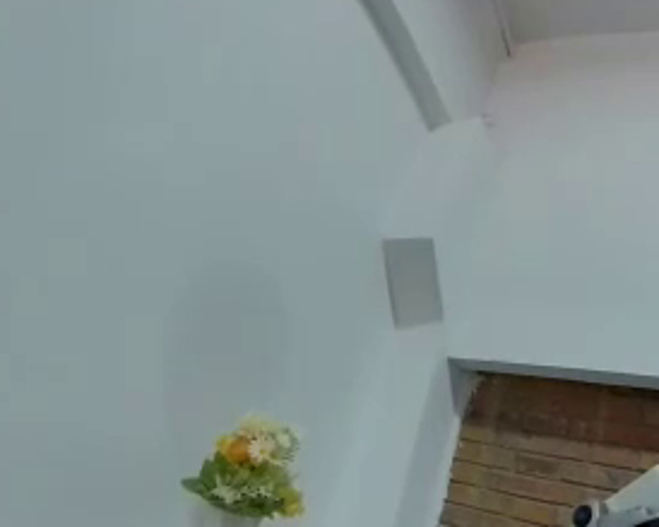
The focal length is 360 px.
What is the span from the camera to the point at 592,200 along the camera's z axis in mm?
875

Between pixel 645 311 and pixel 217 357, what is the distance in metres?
0.876

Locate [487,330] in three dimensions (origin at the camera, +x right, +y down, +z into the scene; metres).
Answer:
(0.382, 0.152, 0.830)

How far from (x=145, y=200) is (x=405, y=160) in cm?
71.0

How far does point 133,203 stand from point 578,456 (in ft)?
3.248

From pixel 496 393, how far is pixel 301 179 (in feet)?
2.319

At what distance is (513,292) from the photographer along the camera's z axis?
852 mm

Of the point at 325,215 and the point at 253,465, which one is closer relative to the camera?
the point at 253,465

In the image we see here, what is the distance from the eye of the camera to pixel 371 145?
3.100ft

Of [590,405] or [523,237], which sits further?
[523,237]

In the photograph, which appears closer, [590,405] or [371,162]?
[590,405]

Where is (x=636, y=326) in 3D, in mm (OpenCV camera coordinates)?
(659, 92, 613)

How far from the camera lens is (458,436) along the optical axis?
842 mm

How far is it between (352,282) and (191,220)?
0.383 metres

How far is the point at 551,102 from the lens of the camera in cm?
123.6

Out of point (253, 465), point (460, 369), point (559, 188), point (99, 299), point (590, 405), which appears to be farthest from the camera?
point (559, 188)

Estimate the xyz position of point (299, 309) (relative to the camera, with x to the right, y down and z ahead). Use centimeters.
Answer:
(-6.0, 8.7, 73.0)

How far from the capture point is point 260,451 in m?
0.410

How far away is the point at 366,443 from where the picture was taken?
0.775 meters

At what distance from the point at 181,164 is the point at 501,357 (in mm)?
739

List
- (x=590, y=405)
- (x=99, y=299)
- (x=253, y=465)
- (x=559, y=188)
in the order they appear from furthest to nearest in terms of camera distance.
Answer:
(x=559, y=188) > (x=590, y=405) > (x=99, y=299) > (x=253, y=465)

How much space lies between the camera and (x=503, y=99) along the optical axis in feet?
4.584

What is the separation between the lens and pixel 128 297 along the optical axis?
50.5cm
